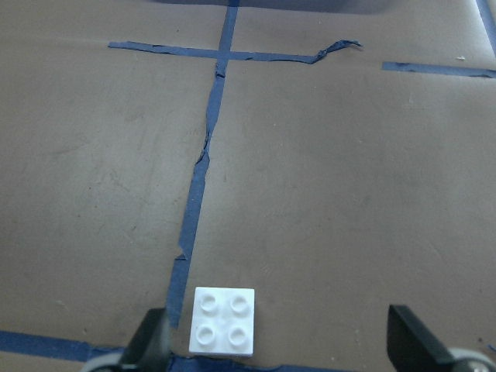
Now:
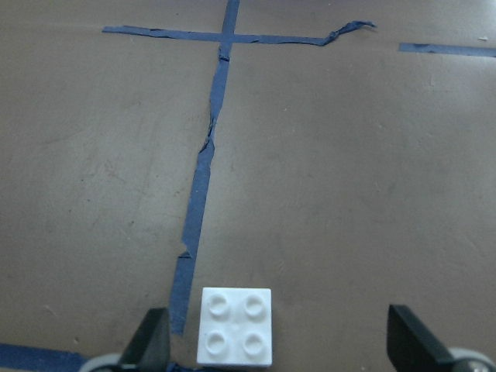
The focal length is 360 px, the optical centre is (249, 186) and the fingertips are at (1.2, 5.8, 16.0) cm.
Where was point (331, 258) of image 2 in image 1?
[310, 262]
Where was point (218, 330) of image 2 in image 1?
[207, 324]
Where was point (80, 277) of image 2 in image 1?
[88, 276]
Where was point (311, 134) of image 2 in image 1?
[297, 148]
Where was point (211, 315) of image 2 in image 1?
[202, 311]
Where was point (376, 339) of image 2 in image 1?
[344, 333]
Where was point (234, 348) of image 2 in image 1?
[221, 339]
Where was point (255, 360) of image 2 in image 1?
[238, 350]
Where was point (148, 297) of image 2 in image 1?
[148, 294]
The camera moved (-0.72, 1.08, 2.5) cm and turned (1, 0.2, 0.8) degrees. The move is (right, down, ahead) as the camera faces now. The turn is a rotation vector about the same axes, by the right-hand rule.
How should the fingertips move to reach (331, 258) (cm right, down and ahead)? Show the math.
Same point in image 1: (310, 262)
Lens distortion: small
Without the rotation = (310, 262) rotated by (-1, -0.2, -0.8) degrees = (310, 268)
Parallax in x = 310 - 331 = -21 px
Pixels from centre = 310 - 249 = 61 px
Depth = (focal length * move right - pixels from centre * move ahead) / parallax = (360 * (-0.72) - 61 * 2.5) / (-21) = (-259.2 - 152.5) / (-21) = -411.7 / (-21) = 19.6 cm
Right of the camera = (x - centre x) * depth / focal length = (331 - 249) * 19.6 / 360 = 4.5 cm
Down from the camera = (y - centre y) * depth / focal length = (258 - 186) * 19.6 / 360 = 3.9 cm
From the fingertips = (right, down, depth) - fingertips = (4.5, 3.9, 19.6) - (1.2, 5.8, 16.0) = (3.3, -1.9, 3.6) cm
Would closing now pinch that exact spot? no
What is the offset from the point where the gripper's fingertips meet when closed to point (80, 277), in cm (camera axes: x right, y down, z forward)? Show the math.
Same point in image 1: (88, 276)
Lens distortion: small
Without the rotation = (88, 276) rotated by (-1, -0.2, -0.8) degrees = (87, 285)
Parallax in y = 285 - 277 = 8 px, too small to triangulate
Estimated depth ≈ 19.1 cm
Right of the camera = (x - centre x) * depth / focal length = (80 - 249) * 19.1 / 360 = -9.0 cm
Down from the camera = (y - centre y) * depth / focal length = (277 - 186) * 19.1 / 360 = 4.8 cm
From the fingertips = (right, down, depth) - fingertips = (-9.0, 4.8, 19.1) - (1.2, 5.8, 16.0) = (-10.2, -1.0, 3.1) cm
Would closing now pinch that exact spot? no
